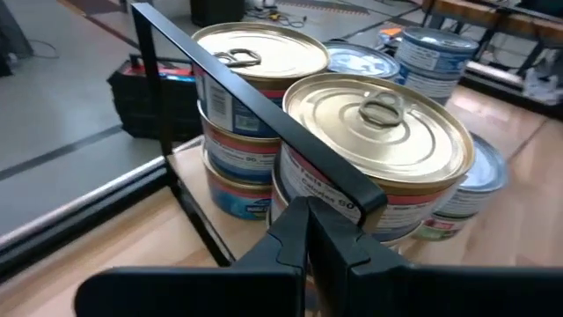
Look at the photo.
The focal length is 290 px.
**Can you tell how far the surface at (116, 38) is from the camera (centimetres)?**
Around 261.2 cm.

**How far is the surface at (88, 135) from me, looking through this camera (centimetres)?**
Around 159.4 cm.

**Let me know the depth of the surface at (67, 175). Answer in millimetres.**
Around 1367 mm.

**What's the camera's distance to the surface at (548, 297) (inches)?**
Around 1.4 in.

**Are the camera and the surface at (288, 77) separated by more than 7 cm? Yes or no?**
Yes.

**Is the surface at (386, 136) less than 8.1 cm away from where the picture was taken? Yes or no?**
No.

